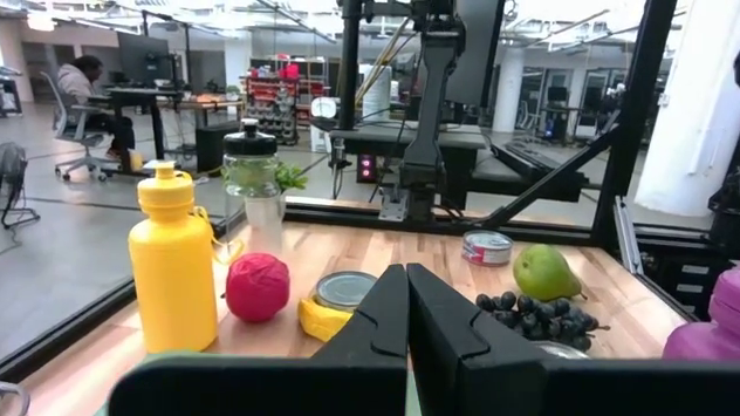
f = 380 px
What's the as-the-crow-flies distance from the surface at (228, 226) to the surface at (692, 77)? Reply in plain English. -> As the crow flies, the surface at (228, 226) to the surface at (692, 77) is 160.4in.
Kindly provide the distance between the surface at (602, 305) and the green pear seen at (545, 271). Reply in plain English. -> The segment joining the surface at (602, 305) and the green pear seen at (545, 271) has a length of 4.2in.
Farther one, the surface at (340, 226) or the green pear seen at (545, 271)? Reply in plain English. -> Ranking the surface at (340, 226) and the green pear seen at (545, 271) by depth, the farther comes out as the surface at (340, 226).
